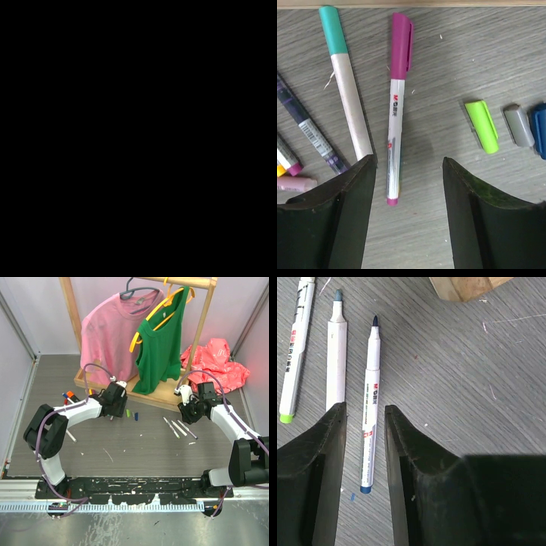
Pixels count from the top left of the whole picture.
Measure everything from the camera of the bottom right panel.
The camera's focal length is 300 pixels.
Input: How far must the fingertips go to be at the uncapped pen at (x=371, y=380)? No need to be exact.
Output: The gap is 6 centimetres.
